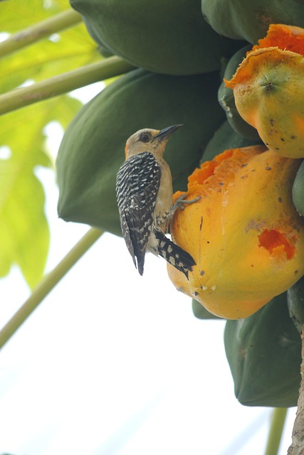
Q1. Give me the direct distance from the green papaya at [117, 124] to the bird at [149, 200].
A1. ~122 millimeters

